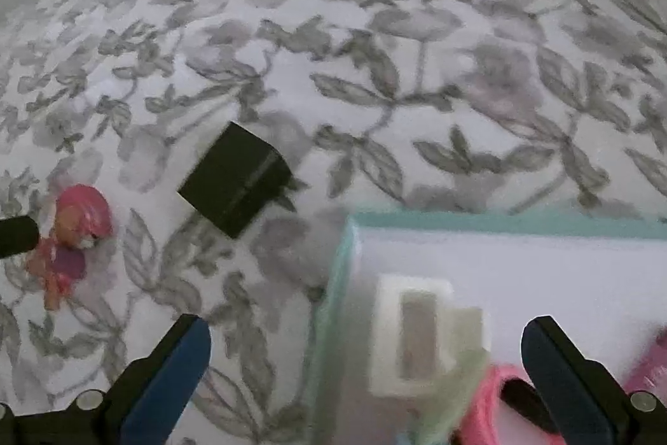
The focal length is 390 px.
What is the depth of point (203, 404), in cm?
16.4
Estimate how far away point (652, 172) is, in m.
0.194
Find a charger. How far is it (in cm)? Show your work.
Pixel: (235, 179)
Opposite edges: (207, 219), (269, 143)
Span in the image = √((269 - 207)² + (219 - 143)²) = 98 px
Physical span ≈ 4.9 cm
Distance = focal length · physical span / span in the image = 390 · 4.9 / 98 = 19.5 cm
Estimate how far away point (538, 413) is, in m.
0.134
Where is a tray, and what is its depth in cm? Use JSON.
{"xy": [348, 265], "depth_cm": 17.0}
